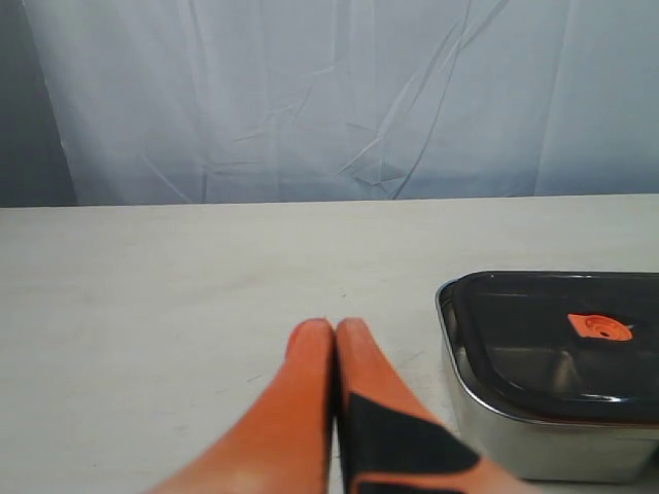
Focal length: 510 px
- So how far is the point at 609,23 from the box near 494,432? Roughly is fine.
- 622 mm
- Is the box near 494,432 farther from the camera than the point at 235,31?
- no
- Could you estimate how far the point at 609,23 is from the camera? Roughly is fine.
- 695 mm
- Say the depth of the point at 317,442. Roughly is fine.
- 70 mm
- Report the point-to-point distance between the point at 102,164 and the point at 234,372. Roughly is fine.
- 461 mm
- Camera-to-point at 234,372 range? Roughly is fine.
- 407 mm
